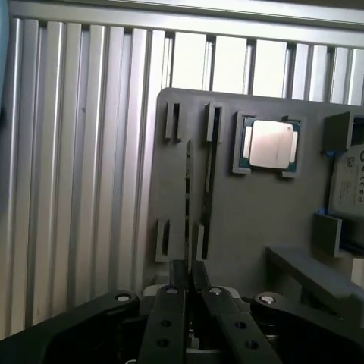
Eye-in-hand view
Prompt: What's the camera depth reading for the spot at <266, 290>? Roughly is fine. Reply in plain English.
Response: Maybe 297 millimeters.

Prompt: What's the camera depth reading for the spot at <279, 273>? Roughly is fine. Reply in plain English.
Response: Maybe 297 millimeters.

Prompt: What's the camera depth reading for the processor chip near <269, 144>? Roughly is fine. Reply in plain English.
Response: Maybe 276 millimeters.

Prompt: What's the camera depth reading for the grey fixture near <253, 220>? Roughly is fine. Reply in plain English.
Response: Maybe 292 millimeters.

Prompt: What's the camera depth reading for the spot at <124, 11>? Roughly is fine. Reply in plain English.
Response: Maybe 281 millimeters.

Prompt: What's the camera depth reading for the spot at <58, 266>? Roughly is fine. Reply in plain English.
Response: Maybe 280 millimeters.

Prompt: Any idea how far the grey fixture near <253, 220> is from the processor chip near <269, 144>? Roughly is fine. Reply in plain English.
Response: Estimated: 73 millimeters.

